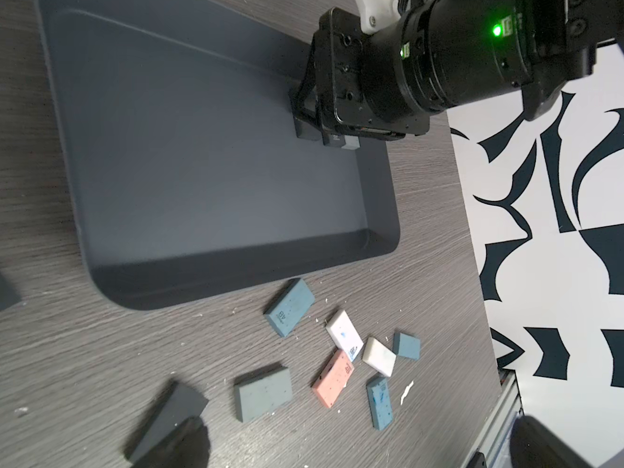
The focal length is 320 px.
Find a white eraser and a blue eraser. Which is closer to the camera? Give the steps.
White eraser: pixel (340, 328), depth ≈ 31.9 cm
Blue eraser: pixel (284, 316), depth ≈ 26.9 cm
Depths: 26.9 < 31.9
Closer: blue eraser
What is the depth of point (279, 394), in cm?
25.8
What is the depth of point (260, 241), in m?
0.268
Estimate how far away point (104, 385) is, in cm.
18.5
